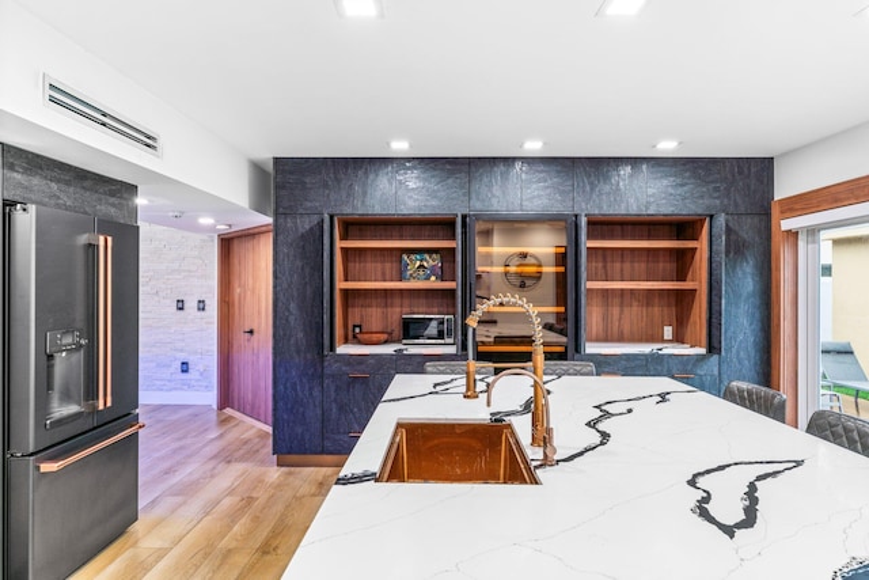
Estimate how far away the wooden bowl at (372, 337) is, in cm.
410.9
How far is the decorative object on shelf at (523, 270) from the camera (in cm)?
388.3
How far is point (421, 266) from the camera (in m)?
4.250
